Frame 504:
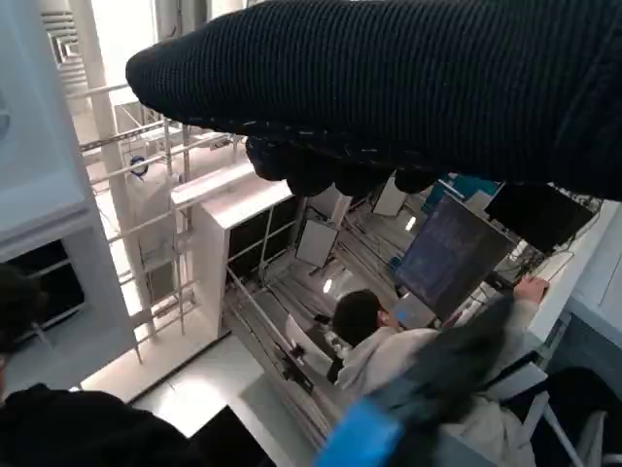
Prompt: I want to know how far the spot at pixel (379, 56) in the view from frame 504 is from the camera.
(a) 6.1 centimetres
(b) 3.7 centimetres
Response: a

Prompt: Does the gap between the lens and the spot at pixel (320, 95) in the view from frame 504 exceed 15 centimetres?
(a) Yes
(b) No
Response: b

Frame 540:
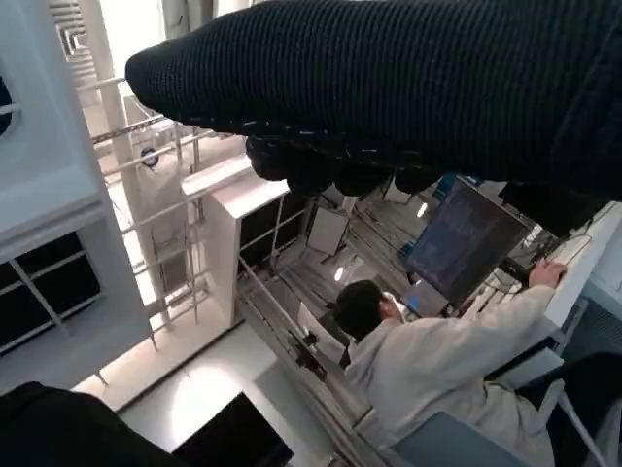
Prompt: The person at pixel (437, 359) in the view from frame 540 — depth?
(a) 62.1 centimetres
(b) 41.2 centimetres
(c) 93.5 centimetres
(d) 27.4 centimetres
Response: c

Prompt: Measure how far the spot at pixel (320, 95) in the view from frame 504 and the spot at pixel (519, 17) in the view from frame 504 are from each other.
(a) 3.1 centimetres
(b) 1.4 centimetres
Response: a

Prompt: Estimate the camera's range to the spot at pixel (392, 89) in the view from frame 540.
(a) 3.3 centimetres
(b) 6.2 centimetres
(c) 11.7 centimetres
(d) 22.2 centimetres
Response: b

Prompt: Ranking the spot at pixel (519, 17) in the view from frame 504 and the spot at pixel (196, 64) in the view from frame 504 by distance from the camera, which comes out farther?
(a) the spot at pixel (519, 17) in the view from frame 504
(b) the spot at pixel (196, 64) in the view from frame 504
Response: b

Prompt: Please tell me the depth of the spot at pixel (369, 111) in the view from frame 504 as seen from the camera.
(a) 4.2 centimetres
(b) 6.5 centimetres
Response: b

